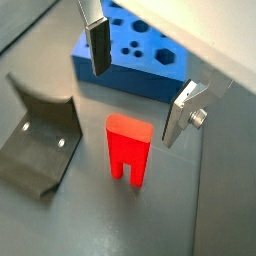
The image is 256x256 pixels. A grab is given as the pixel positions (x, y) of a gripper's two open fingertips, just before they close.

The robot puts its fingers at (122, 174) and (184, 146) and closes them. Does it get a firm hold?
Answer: No

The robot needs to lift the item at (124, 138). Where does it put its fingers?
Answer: [[97, 162], [158, 132]]

